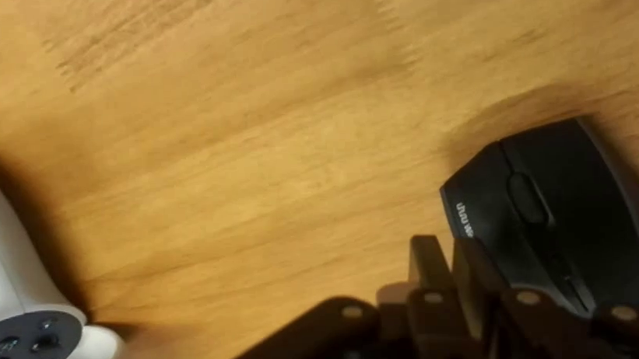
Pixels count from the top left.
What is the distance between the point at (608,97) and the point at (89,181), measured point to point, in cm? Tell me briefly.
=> Roughly 21.4 centimetres in a straight line.
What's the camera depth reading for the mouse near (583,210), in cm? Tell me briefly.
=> I'd estimate 18.0 centimetres.
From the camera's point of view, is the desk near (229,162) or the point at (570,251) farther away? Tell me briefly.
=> My answer is the desk near (229,162).
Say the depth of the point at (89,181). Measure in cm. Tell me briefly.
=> Around 26.0 centimetres.
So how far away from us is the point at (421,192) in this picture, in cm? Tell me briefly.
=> It's about 22.2 centimetres away.
